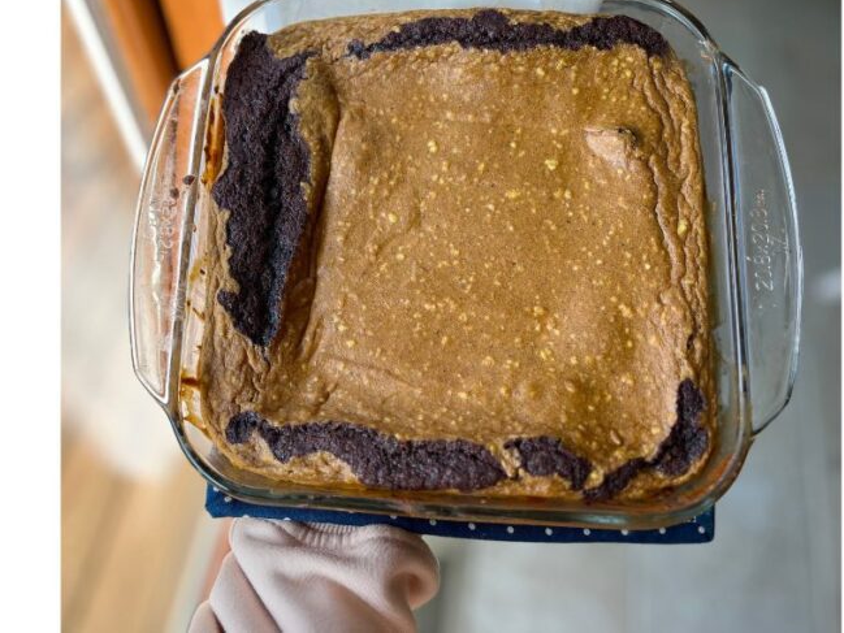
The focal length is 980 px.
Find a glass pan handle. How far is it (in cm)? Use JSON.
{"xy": [765, 248], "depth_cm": 39.4}
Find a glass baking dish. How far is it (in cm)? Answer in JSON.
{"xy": [731, 241], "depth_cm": 37.0}
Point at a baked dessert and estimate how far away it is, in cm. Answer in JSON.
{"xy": [458, 258], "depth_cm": 36.9}
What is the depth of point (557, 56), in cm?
38.0
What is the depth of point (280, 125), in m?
0.377
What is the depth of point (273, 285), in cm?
37.1
